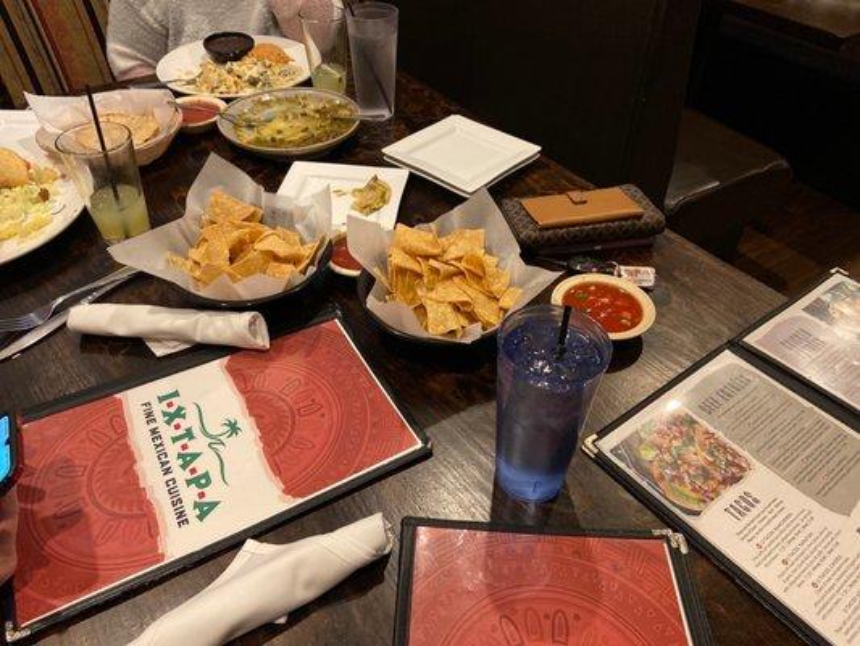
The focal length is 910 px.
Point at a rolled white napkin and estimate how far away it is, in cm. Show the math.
Position in the image: (171, 327)
Endpoints: (70, 318), (268, 333)
Apparent size = sqrt((268 - 70)**2 + (333 - 318)**2) = 199 px
Real size ~ 20.7 cm
Distance from the camera = focal length * real size / apparent size = 910 * 20.7 / 199 = 94.7 cm
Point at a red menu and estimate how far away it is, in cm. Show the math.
Position in the image: (194, 464)
Endpoints: (20, 541), (378, 383)
Apparent size = sqrt((378 - 20)**2 + (541 - 383)**2) = 391 px
Real size ~ 36.1 cm
Distance from the camera = focal length * real size / apparent size = 910 * 36.1 / 391 = 84.0 cm
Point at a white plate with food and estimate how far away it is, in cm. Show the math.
Position in the image: (237, 73)
Endpoints: (155, 73), (307, 63)
Apparent size = sqrt((307 - 155)**2 + (73 - 63)**2) = 152 px
Real size ~ 24.8 cm
Distance from the camera = focal length * real size / apparent size = 910 * 24.8 / 152 = 148.5 cm
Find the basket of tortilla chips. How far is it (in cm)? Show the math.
Position in the image: (236, 241)
Endpoints: (108, 249), (328, 236)
Apparent size = sqrt((328 - 108)**2 + (249 - 236)**2) = 220 px
Real size ~ 24.2 cm
Distance from the camera = focal length * real size / apparent size = 910 * 24.2 / 220 = 100.1 cm
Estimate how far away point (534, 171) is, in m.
1.227
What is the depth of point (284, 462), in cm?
83.5
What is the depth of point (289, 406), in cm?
88.7
